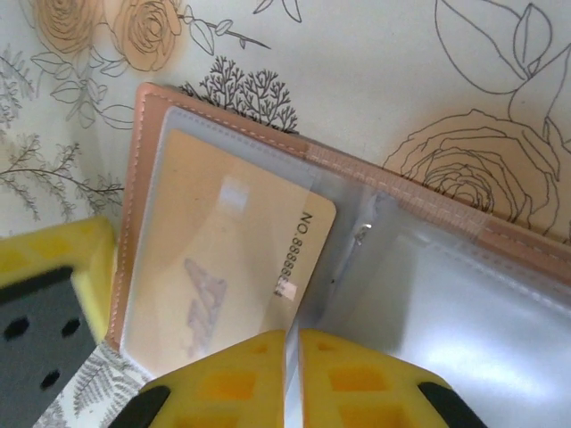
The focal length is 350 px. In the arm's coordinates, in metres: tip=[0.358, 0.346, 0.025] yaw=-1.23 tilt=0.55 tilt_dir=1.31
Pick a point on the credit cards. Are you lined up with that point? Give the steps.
Credit cards: pixel (222, 250)
Spot straight below the gripper: (301, 337)
Offset right in the picture ≈ -0.025 m
Offset up in the picture ≈ 0.024 m
Picture right, in the arm's axes = (cos(yaw), sin(yaw)) = (cos(-1.23), sin(-1.23)) = (0.334, -0.942)
Picture up, in the arm's axes = (-sin(yaw), cos(yaw)) = (0.942, 0.334)
Move = offset right · picture right + offset up · picture up = -0.025 · (0.334, -0.942) + 0.024 · (0.942, 0.334) = (0.014, 0.032) m
Goal = tip + move = (0.358, 0.346) + (0.014, 0.032) = (0.372, 0.378) m
Length of the move = √(0.014² + 0.032²) = 0.035 m
Lined up (within 0.02 m)? 0.035 ≥ 0.02, so no
